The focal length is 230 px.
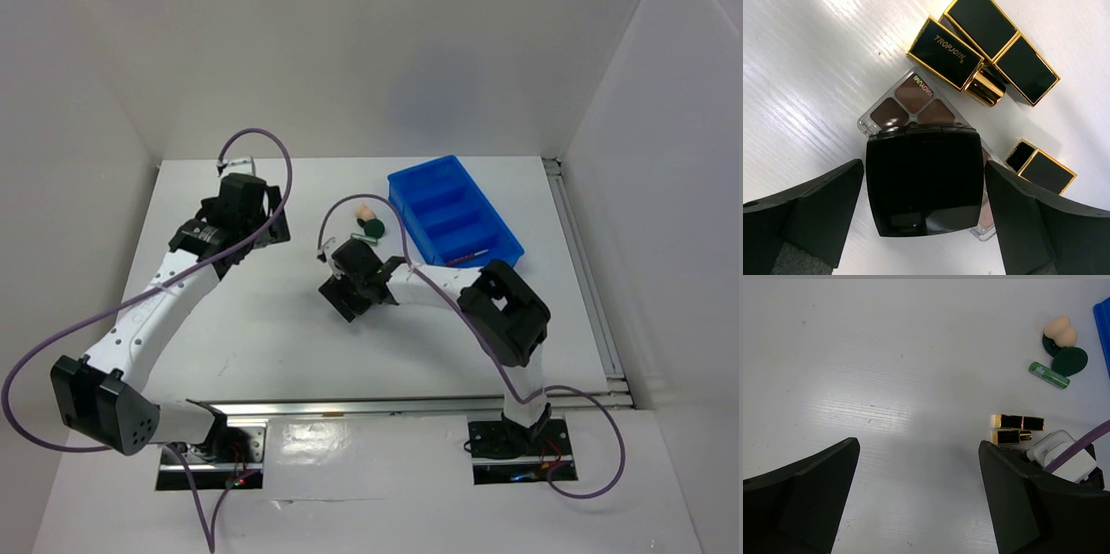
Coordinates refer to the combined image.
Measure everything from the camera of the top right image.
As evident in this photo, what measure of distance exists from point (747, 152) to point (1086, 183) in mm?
245

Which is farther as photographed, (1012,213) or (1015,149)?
(1015,149)

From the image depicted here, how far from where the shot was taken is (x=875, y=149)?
119mm

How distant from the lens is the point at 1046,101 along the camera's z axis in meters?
0.155

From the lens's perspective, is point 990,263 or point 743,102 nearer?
point 743,102

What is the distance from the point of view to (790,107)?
0.450ft

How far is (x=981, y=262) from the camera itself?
189 millimetres

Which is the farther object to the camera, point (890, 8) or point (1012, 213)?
point (890, 8)

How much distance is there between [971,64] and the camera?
12.2 cm

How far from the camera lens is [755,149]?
14.2 cm

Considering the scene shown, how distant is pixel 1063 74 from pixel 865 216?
17.1cm

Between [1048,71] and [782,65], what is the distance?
6.05 inches

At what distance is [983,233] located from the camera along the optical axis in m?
0.180

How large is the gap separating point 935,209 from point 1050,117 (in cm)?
10.4

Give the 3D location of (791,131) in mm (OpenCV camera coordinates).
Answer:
(-89, -3, 141)

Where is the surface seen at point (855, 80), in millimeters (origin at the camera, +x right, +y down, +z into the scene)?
(-47, -34, 137)

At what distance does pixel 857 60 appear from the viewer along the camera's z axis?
13.4cm
